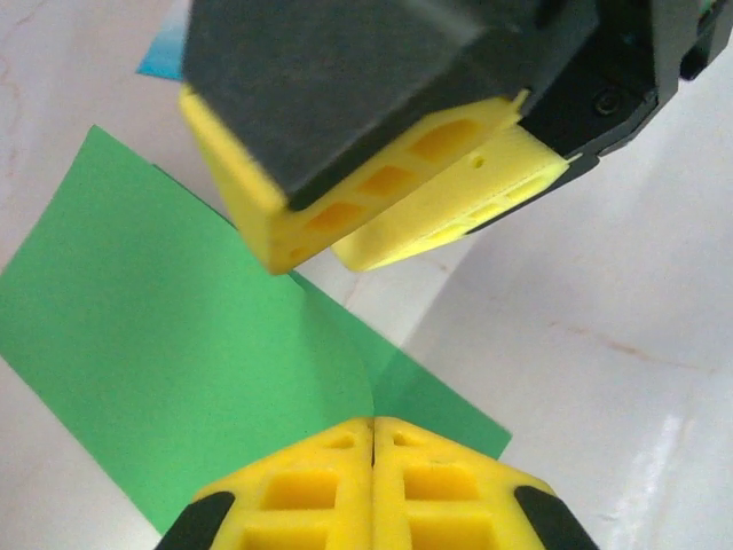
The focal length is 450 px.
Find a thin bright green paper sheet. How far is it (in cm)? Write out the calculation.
Pixel: (187, 363)
Edge pixels: (135, 503), (302, 282)
Apparent span = sqrt((302 - 135)**2 + (503 - 282)**2) = 277 px
Actual span ~ 9.9 cm
Depth = focal length * actual span / apparent span = 450 * 9.9 / 277 = 16.1 cm
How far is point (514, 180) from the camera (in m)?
0.105
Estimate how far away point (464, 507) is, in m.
0.060
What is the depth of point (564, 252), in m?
0.188
